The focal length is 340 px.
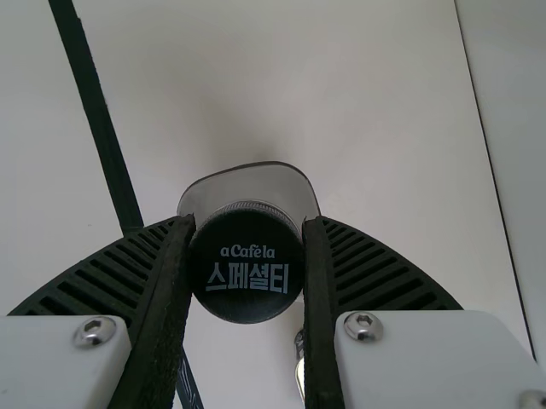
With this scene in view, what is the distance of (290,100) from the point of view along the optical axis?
279 millimetres

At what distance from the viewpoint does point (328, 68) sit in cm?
27.7

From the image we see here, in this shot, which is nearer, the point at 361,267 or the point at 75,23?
the point at 361,267

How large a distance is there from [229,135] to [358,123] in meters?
0.11

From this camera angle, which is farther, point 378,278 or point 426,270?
point 426,270

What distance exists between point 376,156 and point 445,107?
0.234 feet

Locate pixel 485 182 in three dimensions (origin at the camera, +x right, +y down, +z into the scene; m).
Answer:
(0.183, -0.019, 0.287)

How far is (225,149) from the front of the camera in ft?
0.92

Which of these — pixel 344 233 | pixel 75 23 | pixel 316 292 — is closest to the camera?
pixel 316 292

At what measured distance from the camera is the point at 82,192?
11.08 inches

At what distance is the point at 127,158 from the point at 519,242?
0.34m

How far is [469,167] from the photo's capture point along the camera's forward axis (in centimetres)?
28.6

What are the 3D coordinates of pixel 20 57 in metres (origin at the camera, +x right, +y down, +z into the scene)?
(-0.207, -0.120, 0.271)

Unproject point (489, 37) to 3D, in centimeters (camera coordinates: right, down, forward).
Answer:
(16.6, -12.8, 25.5)

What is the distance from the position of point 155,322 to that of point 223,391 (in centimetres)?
26.7

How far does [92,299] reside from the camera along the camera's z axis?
0.253ft

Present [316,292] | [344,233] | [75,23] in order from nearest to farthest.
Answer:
[316,292] < [344,233] < [75,23]

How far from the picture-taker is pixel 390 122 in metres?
0.28

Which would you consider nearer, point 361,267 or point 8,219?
point 361,267

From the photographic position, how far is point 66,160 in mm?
279

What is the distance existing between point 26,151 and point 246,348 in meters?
0.25

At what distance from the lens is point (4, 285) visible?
0.29 meters

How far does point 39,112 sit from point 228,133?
157 mm
